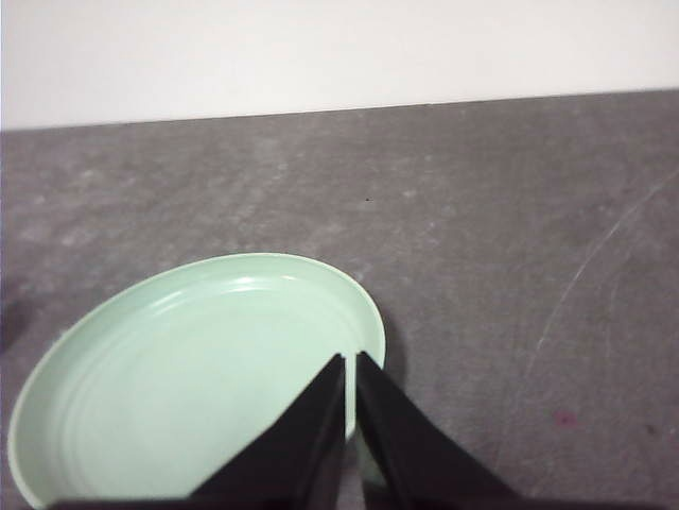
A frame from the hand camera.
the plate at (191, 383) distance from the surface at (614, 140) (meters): 0.477
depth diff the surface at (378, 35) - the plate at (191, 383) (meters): 0.363
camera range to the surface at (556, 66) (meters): 0.633
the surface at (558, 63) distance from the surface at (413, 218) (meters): 0.373
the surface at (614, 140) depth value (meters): 0.507
